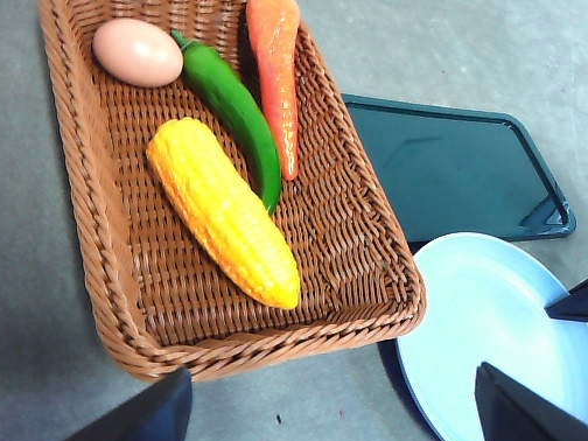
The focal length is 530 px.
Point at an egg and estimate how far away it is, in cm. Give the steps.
Pixel: (133, 48)
Edges: (124, 82), (150, 24)
Apparent size = √((150 − 124)² + (82 − 24)²) = 64 px
Real size ≈ 4.4 cm
Depth = focal length × real size / apparent size = 530 × 4.4 / 64 = 36.4 cm
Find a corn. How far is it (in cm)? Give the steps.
Pixel: (224, 214)
Edges: (161, 125), (291, 308)
Apparent size = √((291 − 161)² + (308 − 125)²) = 224 px
Real size ≈ 13.7 cm
Depth = focal length × real size / apparent size = 530 × 13.7 / 224 = 32.4 cm
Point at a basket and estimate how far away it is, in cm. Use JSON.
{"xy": [169, 310], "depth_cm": 31.5}
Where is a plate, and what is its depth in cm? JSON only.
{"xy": [491, 292], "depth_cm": 46.8}
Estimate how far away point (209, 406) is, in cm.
30.9
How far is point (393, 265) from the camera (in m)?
0.349
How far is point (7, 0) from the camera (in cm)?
39.3
